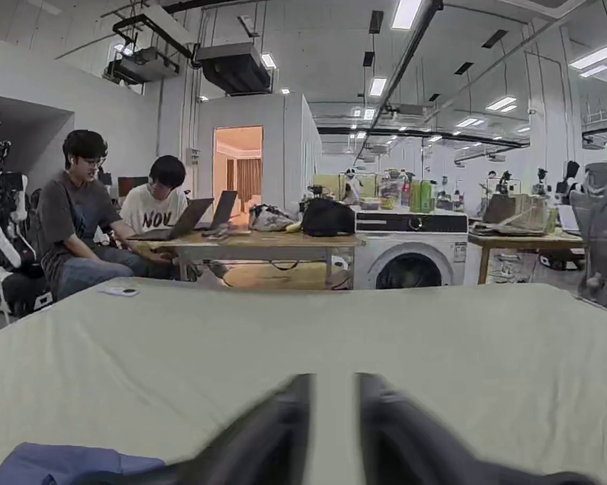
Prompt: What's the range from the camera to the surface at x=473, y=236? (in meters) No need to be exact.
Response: Close to 1.37 meters.

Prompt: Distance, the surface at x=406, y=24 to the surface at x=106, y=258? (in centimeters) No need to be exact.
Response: Estimated: 452 centimeters.

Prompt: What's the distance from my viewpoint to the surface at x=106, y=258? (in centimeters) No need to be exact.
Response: 141 centimeters, roughly.

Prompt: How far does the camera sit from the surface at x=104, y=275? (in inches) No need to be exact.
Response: Roughly 48 inches from the viewpoint.

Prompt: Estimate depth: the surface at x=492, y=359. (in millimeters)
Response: Roughly 571 millimeters from the viewpoint.

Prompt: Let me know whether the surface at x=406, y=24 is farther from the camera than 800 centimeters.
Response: No.

